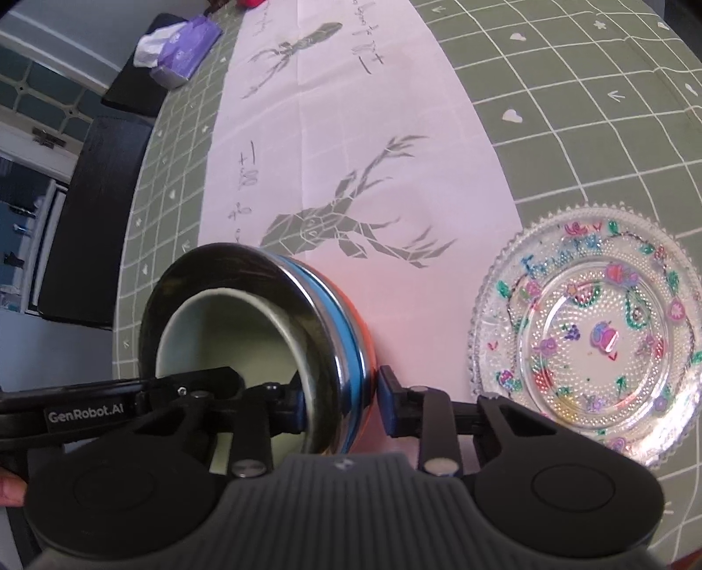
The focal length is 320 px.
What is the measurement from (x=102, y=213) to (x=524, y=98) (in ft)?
2.10

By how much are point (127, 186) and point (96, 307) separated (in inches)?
9.57

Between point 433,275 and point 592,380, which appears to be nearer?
point 592,380

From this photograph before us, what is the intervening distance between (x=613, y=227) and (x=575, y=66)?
0.17 meters

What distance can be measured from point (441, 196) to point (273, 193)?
0.16 m

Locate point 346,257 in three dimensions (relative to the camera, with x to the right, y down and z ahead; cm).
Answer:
(0.1, -2.8, 24.1)

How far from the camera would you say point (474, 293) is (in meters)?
0.19

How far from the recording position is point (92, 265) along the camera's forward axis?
42.9 centimetres

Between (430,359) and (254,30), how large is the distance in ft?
2.03

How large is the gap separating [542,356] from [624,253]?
7.7cm

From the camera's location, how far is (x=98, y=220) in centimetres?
45.6

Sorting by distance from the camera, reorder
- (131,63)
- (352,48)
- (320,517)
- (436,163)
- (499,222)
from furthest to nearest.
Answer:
(131,63) > (352,48) > (436,163) > (499,222) > (320,517)

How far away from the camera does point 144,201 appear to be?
0.45 m

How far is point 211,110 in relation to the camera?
0.41 metres

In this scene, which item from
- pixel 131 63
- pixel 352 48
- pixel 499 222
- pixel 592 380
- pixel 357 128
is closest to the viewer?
pixel 592 380

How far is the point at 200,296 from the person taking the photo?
0.477 ft

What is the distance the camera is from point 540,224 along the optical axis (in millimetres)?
152

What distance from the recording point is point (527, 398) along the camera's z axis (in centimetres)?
14.9

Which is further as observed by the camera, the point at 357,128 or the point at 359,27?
the point at 359,27

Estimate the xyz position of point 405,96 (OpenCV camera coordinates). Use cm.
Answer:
(5.3, -17.3, 24.6)

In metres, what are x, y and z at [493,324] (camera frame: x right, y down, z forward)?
(0.078, 0.015, 0.162)

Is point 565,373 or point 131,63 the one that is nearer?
point 565,373

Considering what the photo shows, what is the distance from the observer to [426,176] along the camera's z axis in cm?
22.2
